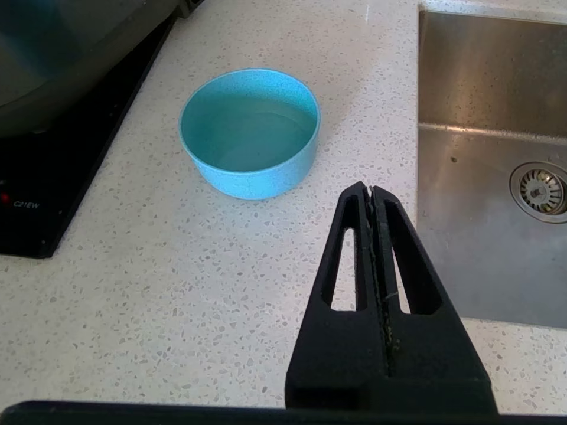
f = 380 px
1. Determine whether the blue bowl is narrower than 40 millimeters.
Nope.
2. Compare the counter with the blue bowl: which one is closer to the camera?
counter
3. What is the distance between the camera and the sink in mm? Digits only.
498
